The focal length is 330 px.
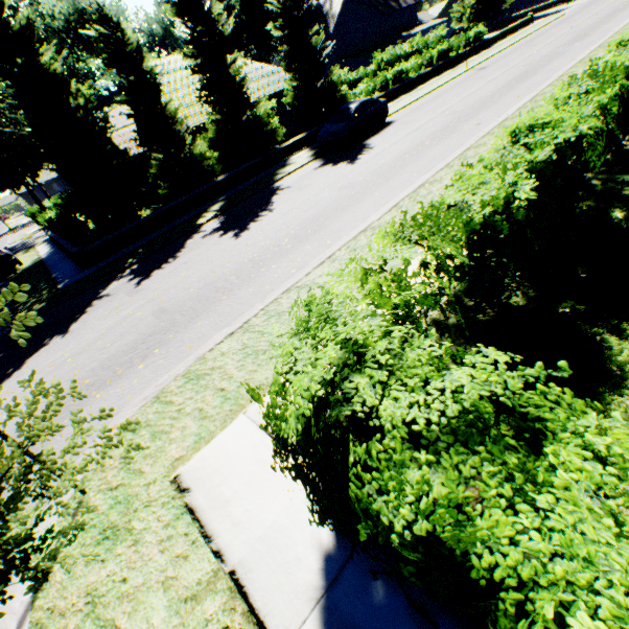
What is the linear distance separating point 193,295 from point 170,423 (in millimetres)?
4546

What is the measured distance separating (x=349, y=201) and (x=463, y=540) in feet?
34.1

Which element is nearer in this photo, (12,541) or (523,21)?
(12,541)

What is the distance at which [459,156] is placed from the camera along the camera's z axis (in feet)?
34.5

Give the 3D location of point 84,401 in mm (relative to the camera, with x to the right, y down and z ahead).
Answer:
(-4577, 1727, 6547)

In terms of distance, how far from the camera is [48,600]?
3.57 metres

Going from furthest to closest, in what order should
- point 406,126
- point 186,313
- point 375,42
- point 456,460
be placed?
point 375,42 → point 406,126 → point 186,313 → point 456,460

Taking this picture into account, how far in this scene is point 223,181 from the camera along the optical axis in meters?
18.3

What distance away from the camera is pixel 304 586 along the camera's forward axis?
297cm

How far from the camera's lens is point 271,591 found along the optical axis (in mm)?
3013

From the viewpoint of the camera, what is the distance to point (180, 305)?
8.72m

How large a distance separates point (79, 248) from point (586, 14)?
42.6 m

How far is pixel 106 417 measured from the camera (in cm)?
191

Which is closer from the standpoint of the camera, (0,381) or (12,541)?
(12,541)

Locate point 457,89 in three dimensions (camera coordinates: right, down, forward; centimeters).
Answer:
(872, -1382, 2057)

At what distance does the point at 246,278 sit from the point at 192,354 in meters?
2.77

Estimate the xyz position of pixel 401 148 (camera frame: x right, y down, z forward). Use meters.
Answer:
(3.59, -6.85, 13.83)

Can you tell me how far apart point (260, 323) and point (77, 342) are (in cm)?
592

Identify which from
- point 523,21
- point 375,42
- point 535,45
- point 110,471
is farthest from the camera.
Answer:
point 375,42

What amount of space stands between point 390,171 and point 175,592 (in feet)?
40.4

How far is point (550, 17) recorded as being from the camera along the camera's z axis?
35.8 meters

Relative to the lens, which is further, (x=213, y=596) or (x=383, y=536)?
(x=213, y=596)

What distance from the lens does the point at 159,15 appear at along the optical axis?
61.5m
